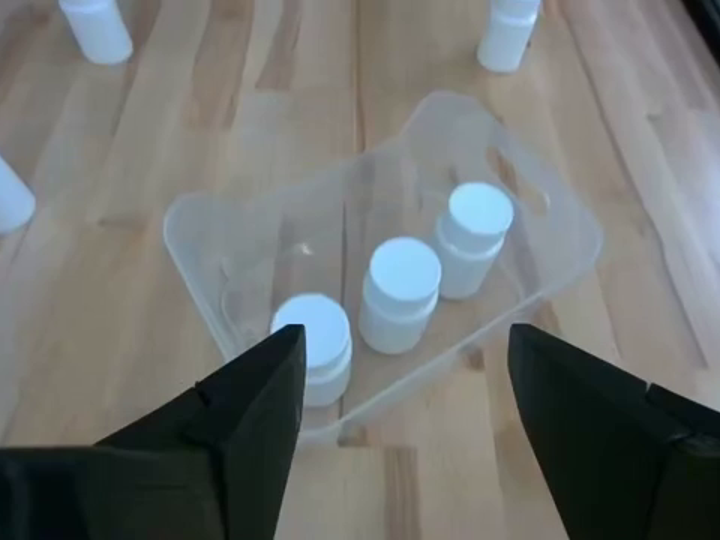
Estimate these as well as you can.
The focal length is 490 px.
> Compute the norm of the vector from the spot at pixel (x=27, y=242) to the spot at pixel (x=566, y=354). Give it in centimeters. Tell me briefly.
Somewhere around 35.2 centimetres.
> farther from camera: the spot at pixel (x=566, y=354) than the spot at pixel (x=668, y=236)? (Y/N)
N
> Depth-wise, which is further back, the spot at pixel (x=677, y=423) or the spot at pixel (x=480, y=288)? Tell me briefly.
The spot at pixel (x=480, y=288), by depth.
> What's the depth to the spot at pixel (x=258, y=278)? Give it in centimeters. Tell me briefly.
Looks like 32.1 centimetres.
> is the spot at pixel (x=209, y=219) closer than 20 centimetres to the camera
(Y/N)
N
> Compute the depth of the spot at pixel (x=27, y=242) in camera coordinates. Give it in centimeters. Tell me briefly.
Roughly 32.7 centimetres from the viewpoint.
